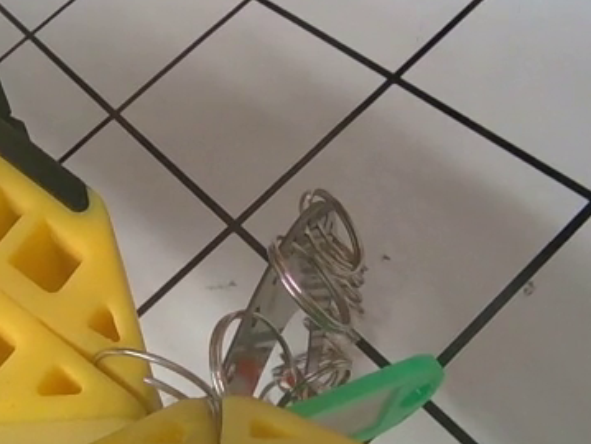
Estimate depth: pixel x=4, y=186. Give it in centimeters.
Around 10.9 cm.

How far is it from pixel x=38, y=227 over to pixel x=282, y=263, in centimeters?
Around 16.1 cm.

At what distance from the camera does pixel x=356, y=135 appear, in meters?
Around 0.294 m.

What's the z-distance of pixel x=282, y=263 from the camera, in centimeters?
Around 26.4 cm.

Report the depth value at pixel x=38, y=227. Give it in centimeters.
Around 10.9 cm.

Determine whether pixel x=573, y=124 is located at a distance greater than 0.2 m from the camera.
Yes.

